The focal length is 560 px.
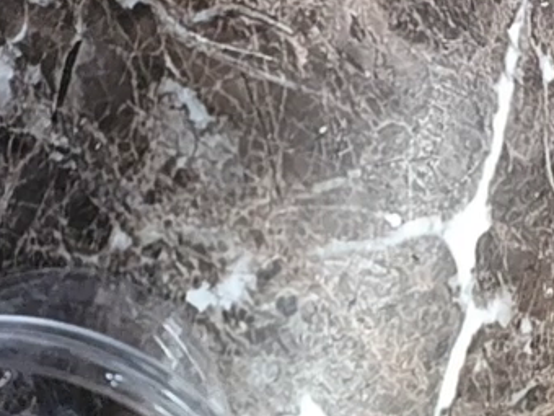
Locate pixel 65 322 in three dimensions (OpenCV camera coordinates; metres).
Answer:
(-0.053, 0.029, 0.132)

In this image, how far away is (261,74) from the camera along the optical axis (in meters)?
0.14

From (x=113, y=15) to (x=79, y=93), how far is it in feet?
0.07

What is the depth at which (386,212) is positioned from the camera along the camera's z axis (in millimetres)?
148

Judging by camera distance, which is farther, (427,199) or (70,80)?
(427,199)

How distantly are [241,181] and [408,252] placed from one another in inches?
1.94

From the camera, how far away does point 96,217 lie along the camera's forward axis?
133 mm

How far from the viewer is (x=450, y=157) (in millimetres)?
151

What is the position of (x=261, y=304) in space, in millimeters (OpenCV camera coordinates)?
(-4, 25, 142)

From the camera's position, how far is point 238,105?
13.8cm

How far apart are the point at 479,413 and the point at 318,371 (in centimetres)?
5.6

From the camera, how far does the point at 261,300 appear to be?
0.467ft

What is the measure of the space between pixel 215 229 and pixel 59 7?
0.228ft

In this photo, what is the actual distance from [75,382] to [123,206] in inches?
1.86

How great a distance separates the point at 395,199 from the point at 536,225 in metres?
0.05

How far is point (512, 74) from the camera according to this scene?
154mm

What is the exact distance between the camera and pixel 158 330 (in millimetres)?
137

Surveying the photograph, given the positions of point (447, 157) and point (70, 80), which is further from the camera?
point (447, 157)

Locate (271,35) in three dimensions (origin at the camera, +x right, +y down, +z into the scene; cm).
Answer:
(-0.1, -4.4, 13.9)

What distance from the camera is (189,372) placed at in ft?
0.46
